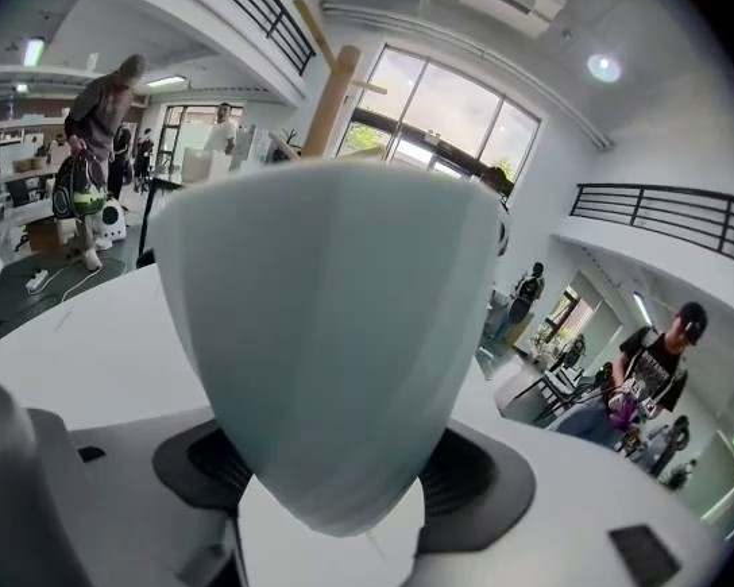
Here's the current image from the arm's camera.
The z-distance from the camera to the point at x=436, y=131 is 3.20 metres.
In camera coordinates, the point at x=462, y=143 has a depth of 3.22 metres.
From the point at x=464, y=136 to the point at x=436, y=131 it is 0.53 metres.
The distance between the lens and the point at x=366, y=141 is 3.37 metres.
